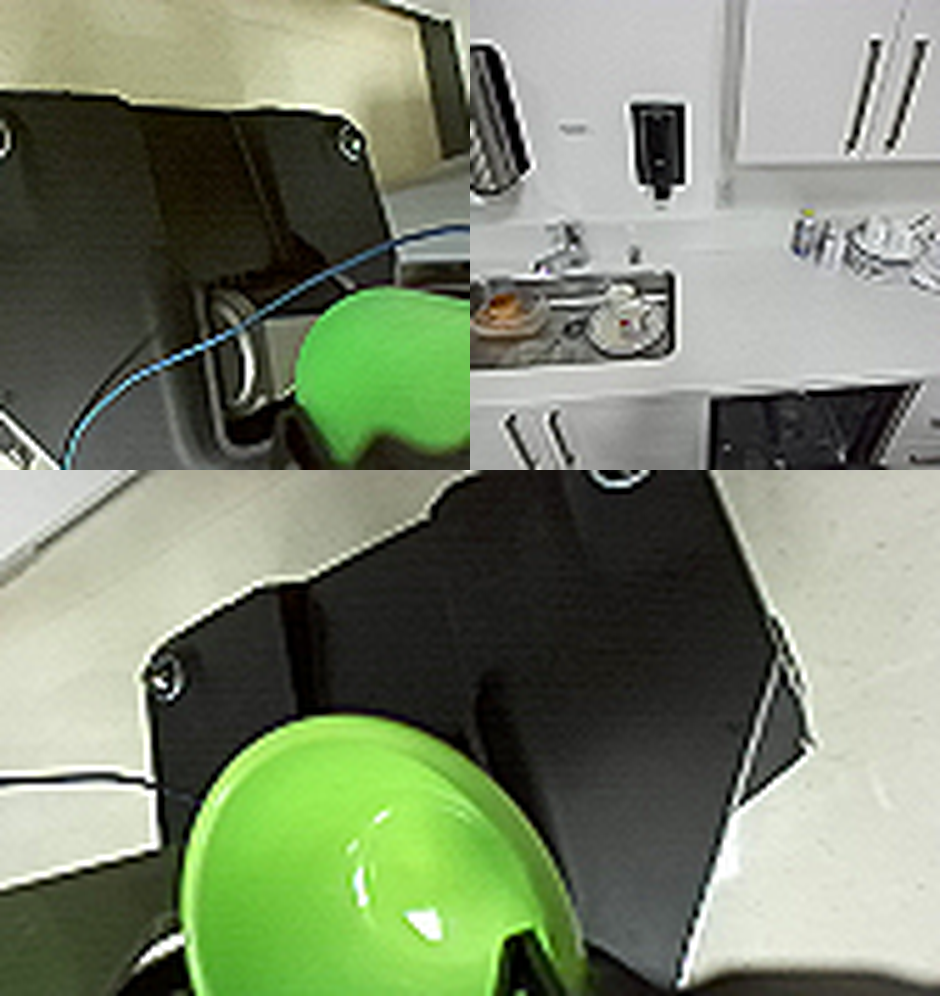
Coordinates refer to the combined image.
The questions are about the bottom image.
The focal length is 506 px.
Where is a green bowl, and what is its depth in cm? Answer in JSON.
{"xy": [371, 870], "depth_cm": 18.0}
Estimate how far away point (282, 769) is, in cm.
15.3
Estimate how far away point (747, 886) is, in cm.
62.6
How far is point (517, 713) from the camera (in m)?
0.414
